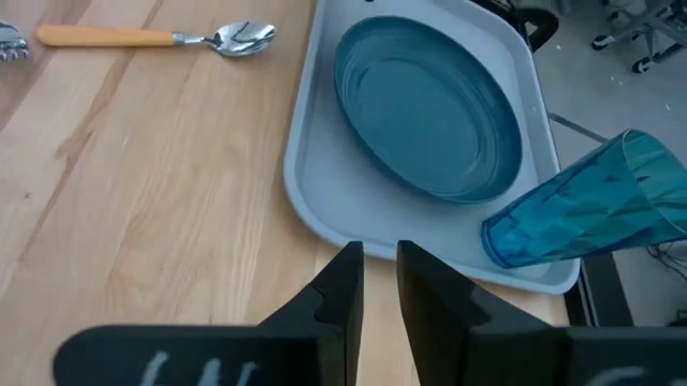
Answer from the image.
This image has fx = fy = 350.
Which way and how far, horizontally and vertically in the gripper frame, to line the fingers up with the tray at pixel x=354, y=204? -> 0.1 centimetres to the left and 6.4 centimetres down
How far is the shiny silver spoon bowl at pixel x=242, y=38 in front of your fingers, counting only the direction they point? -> 26.2 centimetres
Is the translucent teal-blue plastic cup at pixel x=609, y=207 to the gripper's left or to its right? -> right
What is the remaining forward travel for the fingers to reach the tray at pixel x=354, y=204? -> 20.1 centimetres
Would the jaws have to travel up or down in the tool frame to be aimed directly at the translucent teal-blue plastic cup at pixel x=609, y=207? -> down
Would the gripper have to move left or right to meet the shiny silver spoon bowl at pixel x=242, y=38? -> left
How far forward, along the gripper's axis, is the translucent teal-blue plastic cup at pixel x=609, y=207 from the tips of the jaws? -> 14.2 centimetres
